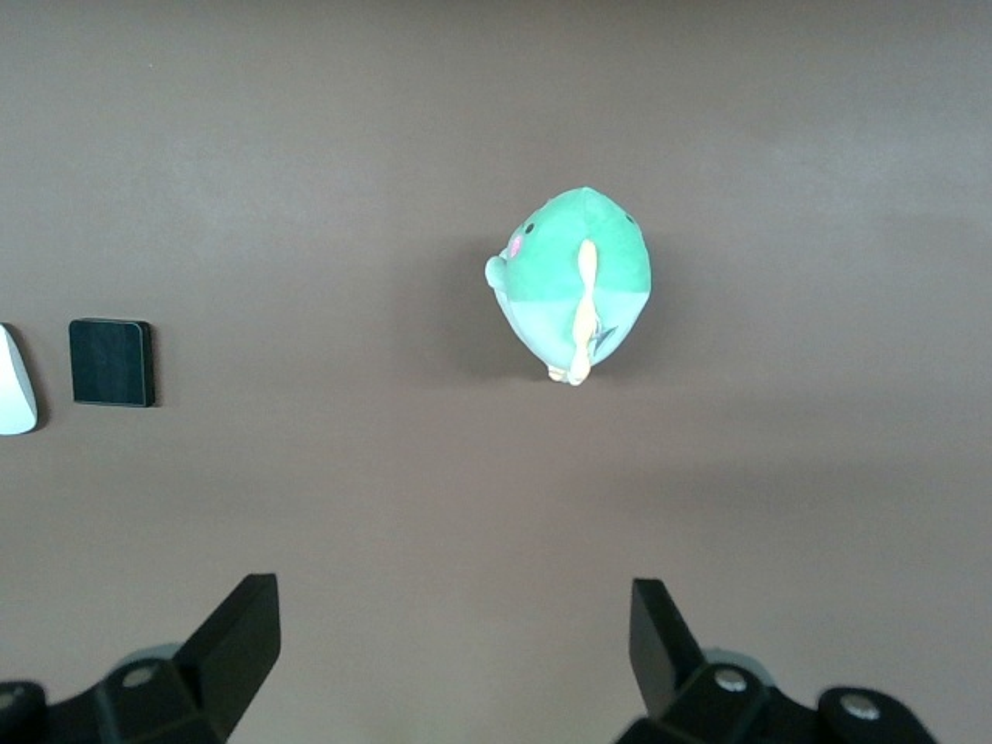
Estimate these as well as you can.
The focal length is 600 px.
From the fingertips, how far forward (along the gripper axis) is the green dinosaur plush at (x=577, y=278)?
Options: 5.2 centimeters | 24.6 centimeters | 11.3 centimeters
24.6 centimeters

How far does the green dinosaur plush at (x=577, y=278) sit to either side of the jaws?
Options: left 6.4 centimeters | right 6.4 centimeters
right 6.4 centimeters

